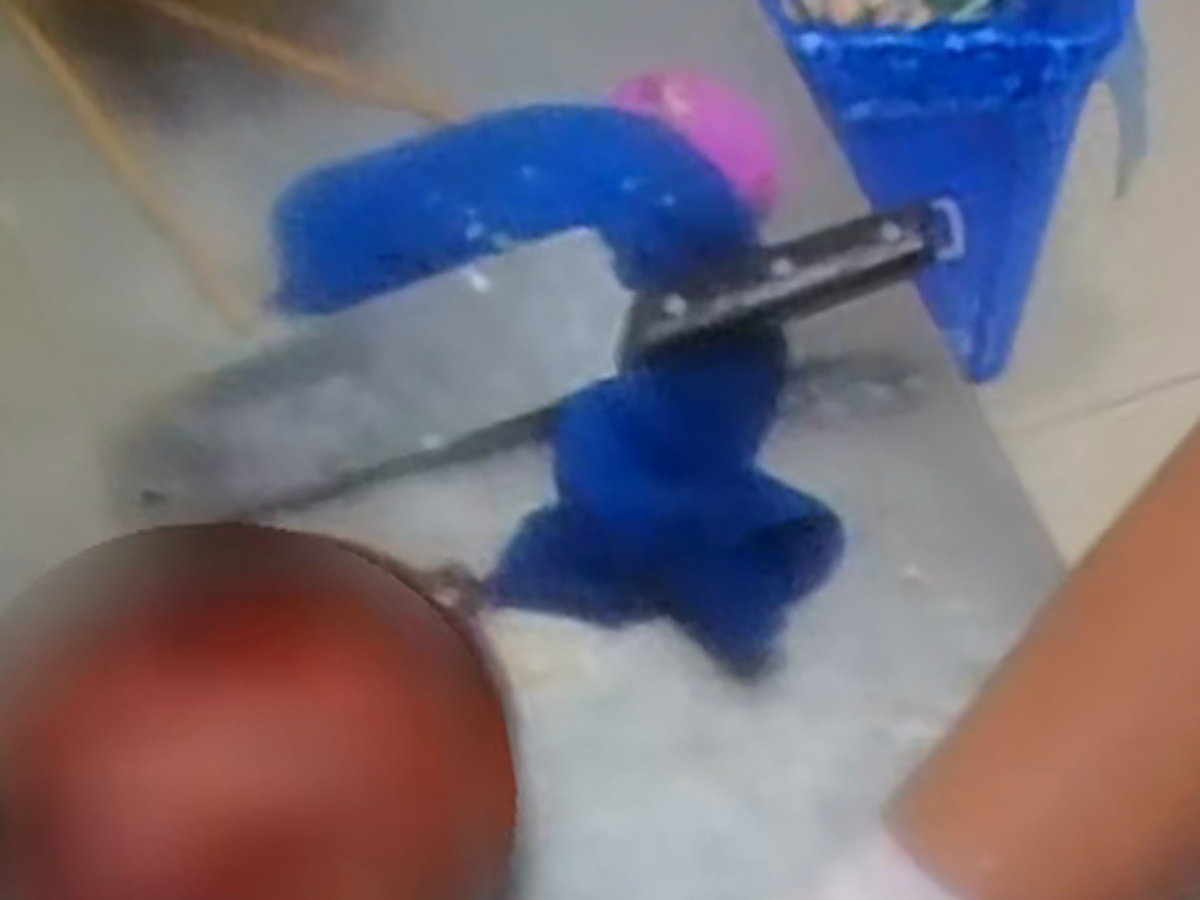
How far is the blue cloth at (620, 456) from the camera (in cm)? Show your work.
Edges: (389, 142), (765, 673)
Actual size across the view: about 23.3 cm
Size in pixels = sqrt((765 - 389)^2 + (673 - 142)^2) = 651 px
Focal length: about 2000 px
Distance = focal length * actual size / size in pixels = 2000 * 23.3 / 651 = 71.6 cm
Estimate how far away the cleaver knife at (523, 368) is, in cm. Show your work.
Edges: (118, 498), (943, 207)
Actual size across the view: about 31.7 cm
Size in pixels = sqrt((943 - 118)^2 + (498 - 207)^2) = 875 px
Distance = focal length * actual size / size in pixels = 2000 * 31.7 / 875 = 72.5 cm
